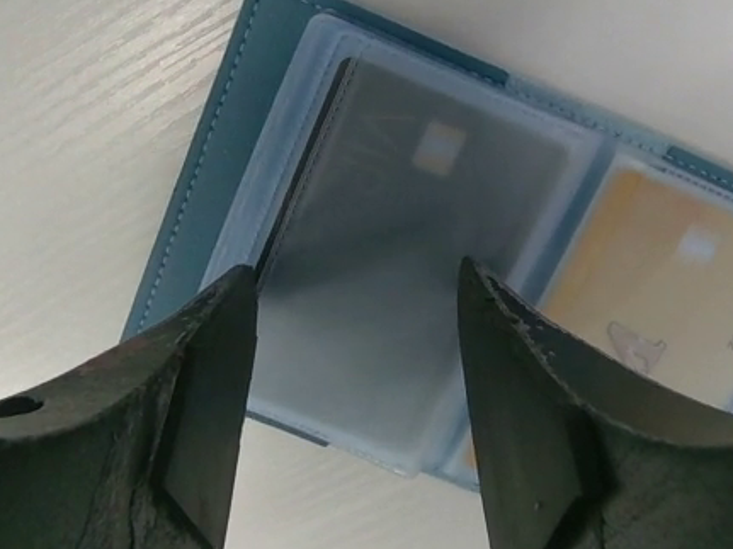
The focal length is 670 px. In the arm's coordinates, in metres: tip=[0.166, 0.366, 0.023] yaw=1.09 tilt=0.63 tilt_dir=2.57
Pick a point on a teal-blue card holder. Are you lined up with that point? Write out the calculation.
Teal-blue card holder: at (196, 199)
Where the gripper would land if it went straight down: (356, 262)
Offset right in the image ≈ -0.037 m
Offset up in the image ≈ 0.015 m
Image right, in the arm's axes = (cos(yaw), sin(yaw)) = (cos(1.09), sin(1.09)) = (0.462, 0.887)
Image up, in the arm's axes = (-sin(yaw), cos(yaw)) = (-0.887, 0.462)
Move = offset right × image right + offset up × image up = -0.037 × (0.462, 0.887) + 0.015 × (-0.887, 0.462) = (-0.030, -0.026) m
New position = tip + move = (0.166, 0.366) + (-0.030, -0.026) = (0.136, 0.340) m
Length of the move = √((-0.030)² + (-0.026)²) = 0.040 m
Lined up (within 0.02 m)? 0.040 ≥ 0.02, so no
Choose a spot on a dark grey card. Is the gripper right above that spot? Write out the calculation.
Dark grey card: at (409, 216)
Where the gripper would land if it went straight down: (356, 262)
Offset right in the image ≈ 0.011 m
Offset up in the image ≈ 0.011 m
Image right, in the arm's axes = (cos(yaw), sin(yaw)) = (cos(1.09), sin(1.09)) = (0.462, 0.887)
Image up, in the arm's axes = (-sin(yaw), cos(yaw)) = (-0.887, 0.462)
Move = offset right × image right + offset up × image up = 0.011 × (0.462, 0.887) + 0.011 × (-0.887, 0.462) = (-0.005, 0.015) m
New position = tip + move = (0.166, 0.366) + (-0.005, 0.015) = (0.161, 0.381) m
Length of the move = √((-0.005)² + 0.015²) = 0.016 m
Lined up (within 0.02 m)? 0.016 < 0.02, so yes
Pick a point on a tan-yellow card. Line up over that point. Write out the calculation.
Tan-yellow card: at (681, 276)
Where the gripper would land if it went straight down: (356, 262)
Offset right in the image ≈ 0.077 m
Offset up in the image ≈ -0.005 m
Image right, in the arm's axes = (cos(yaw), sin(yaw)) = (cos(1.09), sin(1.09)) = (0.462, 0.887)
Image up, in the arm's axes = (-sin(yaw), cos(yaw)) = (-0.887, 0.462)
Move = offset right × image right + offset up × image up = 0.077 × (0.462, 0.887) + (-0.005) × (-0.887, 0.462) = (0.040, 0.066) m
New position = tip + move = (0.166, 0.366) + (0.040, 0.066) = (0.206, 0.432) m
Length of the move = √(0.040² + 0.066²) = 0.077 m
Lined up before the move (within 0.02 m)? 0.077 ≥ 0.02, so no
